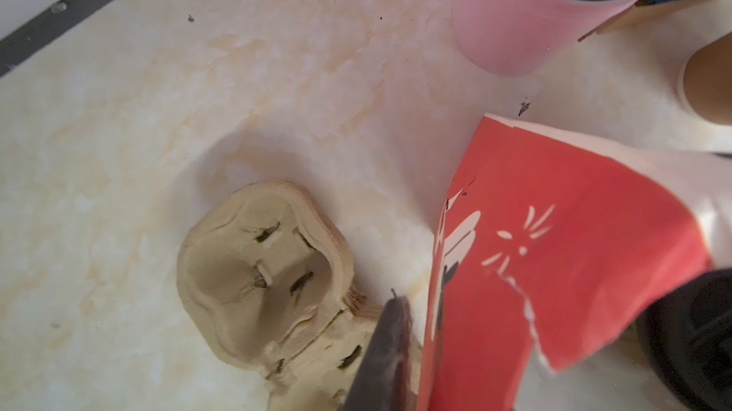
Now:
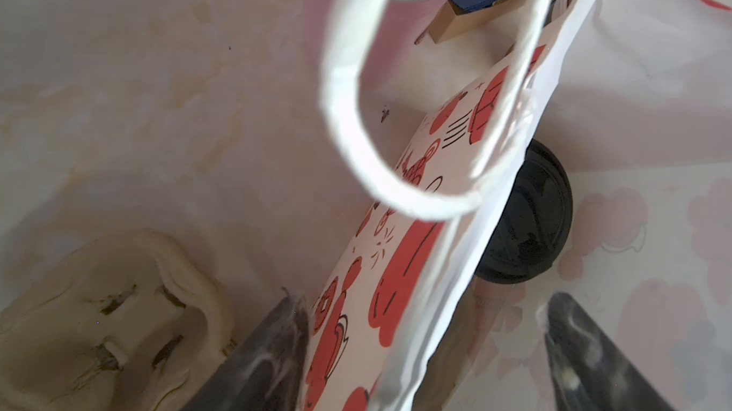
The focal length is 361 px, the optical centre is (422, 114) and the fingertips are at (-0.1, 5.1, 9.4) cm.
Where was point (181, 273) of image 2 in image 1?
[311, 222]
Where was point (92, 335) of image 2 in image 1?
[249, 256]
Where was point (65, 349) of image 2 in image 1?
[231, 264]
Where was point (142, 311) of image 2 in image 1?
[284, 245]
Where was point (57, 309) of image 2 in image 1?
[225, 235]
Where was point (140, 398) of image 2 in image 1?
[280, 317]
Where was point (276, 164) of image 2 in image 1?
[408, 138]
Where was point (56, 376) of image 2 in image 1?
[225, 286]
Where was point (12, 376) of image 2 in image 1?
[196, 279]
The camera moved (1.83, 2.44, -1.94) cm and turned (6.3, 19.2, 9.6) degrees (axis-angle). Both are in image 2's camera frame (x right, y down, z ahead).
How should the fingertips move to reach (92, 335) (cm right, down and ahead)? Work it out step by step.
In image 1: (249, 256)
Lens distortion: small
Corrected for the turn = (249, 256) rotated by (-6.3, -19.2, -9.6) degrees = (87, 399)
Parallax in y = 399 − 335 = 64 px
Pixels from centre = 399 − 114 = 285 px
Depth = (focal length × move down − pixels from centre × move ahead) ÷ parallax = (361 × 2.44 − 285 × (-1.94)) ÷ 64 = (880.84 − (-552.9)) ÷ 64 = 1433.74 ÷ 64 = 22.4 cm
Right of the camera ≈ -20.6 cm
Down from the camera ≈ 13.0 cm
From the fingertips = (right, down, depth) − fingertips = (-20.6, 13.0, 22.4) − (-0.1, 5.1, 9.4) = (-20.5, 7.9, 13.0) cm
If I closed now, would that point be between the fingertips? no
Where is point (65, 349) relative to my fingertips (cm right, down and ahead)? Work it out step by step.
In image 1: (231, 264)
Lens distortion: small
Corrected for the turn = (231, 264) rotated by (-6.3, -19.2, -9.6) degrees = (58, 421)
Parallax in y = 421 − 349 = 72 px
Pixels from centre = 421 − 114 = 307 px
Depth = (focal length × move down − pixels from centre × move ahead) ÷ parallax = (361 × 2.44 − 307 × (-1.94)) ÷ 72 = (880.84 − (-595.58)) ÷ 72 = 1476.42 ÷ 72 = 20.5 cm
Right of the camera ≈ -20.4 cm
Down from the camera ≈ 12.6 cm
From the fingertips = (right, down, depth) − fingertips = (-20.4, 12.6, 20.5) − (-0.1, 5.1, 9.4) = (-20.3, 7.5, 11.1) cm
If I closed now, would that point be between the fingertips? no
